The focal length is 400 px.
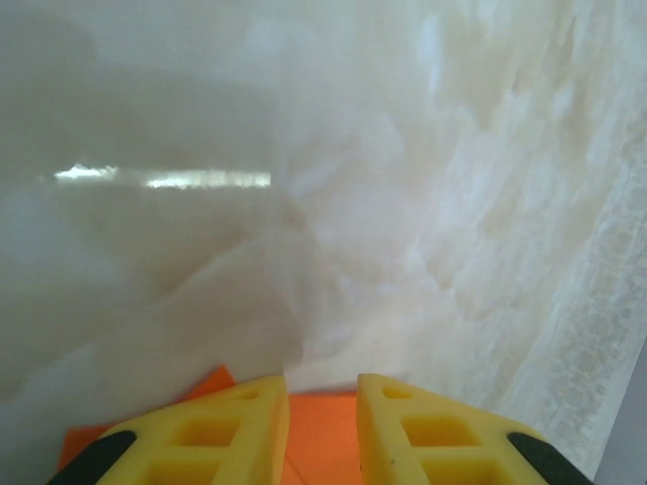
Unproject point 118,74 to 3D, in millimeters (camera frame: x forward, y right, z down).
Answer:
(54, -27, -23)

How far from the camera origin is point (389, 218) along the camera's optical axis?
0.324 ft

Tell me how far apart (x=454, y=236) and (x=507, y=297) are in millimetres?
58

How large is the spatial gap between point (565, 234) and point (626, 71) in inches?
2.91

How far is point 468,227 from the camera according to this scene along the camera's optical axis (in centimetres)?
12.4

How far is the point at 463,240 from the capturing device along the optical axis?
124 mm

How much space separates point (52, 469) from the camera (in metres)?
0.064

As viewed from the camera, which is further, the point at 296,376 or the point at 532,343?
the point at 532,343

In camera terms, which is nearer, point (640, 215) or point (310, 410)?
point (310, 410)

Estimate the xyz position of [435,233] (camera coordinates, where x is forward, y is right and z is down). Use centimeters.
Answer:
(11.3, 3.4, -0.3)

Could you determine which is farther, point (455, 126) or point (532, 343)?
point (532, 343)

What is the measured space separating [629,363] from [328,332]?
0.447 meters

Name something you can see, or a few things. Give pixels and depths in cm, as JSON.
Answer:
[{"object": "paper", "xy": [324, 435], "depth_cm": 10.7}]

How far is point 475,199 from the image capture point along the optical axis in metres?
0.122

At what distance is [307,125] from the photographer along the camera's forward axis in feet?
0.249

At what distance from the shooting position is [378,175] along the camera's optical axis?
0.301 feet

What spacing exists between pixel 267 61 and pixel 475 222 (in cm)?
8.7

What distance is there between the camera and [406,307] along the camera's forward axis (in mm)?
115
